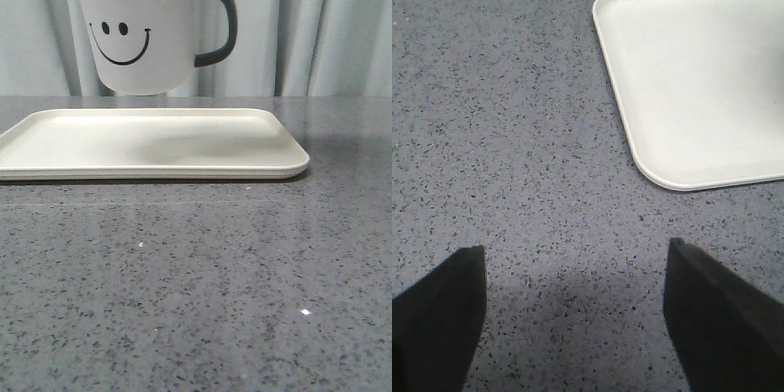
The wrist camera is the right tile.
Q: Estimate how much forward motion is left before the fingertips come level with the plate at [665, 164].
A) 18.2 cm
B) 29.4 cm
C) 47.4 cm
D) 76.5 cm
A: A
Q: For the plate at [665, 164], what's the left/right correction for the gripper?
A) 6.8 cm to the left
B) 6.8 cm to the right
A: B
